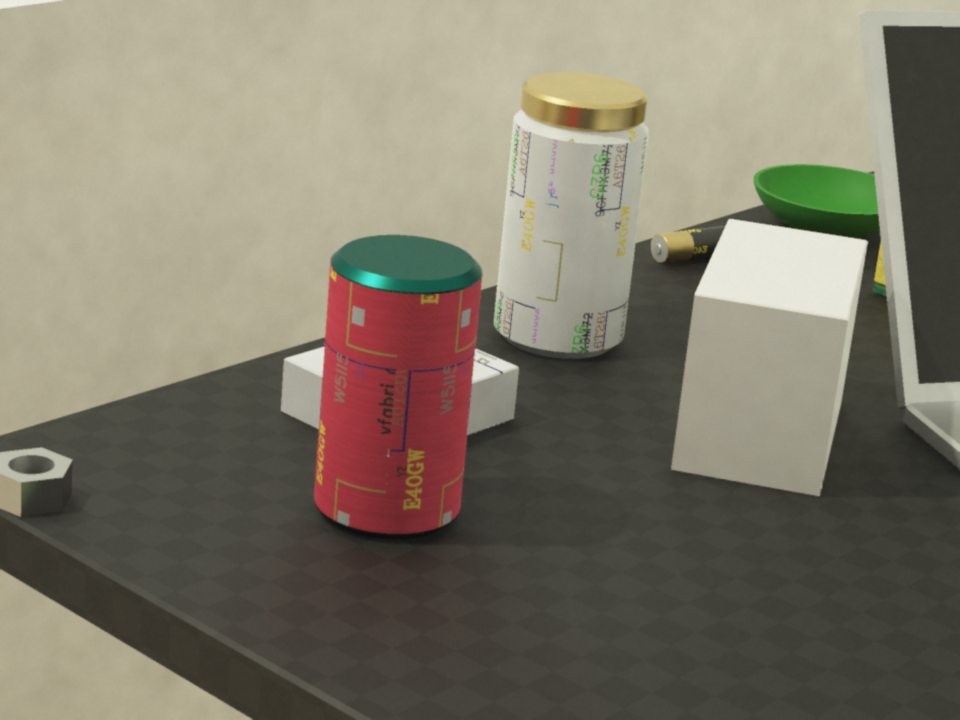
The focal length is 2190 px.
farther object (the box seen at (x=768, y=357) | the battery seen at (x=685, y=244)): The battery.
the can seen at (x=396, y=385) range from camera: 93.3 centimeters.
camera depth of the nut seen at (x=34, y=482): 94.9 centimeters.
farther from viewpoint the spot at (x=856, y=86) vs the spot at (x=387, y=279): The spot at (x=856, y=86).
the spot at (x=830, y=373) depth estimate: 102.3 centimeters.
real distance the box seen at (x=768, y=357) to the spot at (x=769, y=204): 40.2 centimeters.
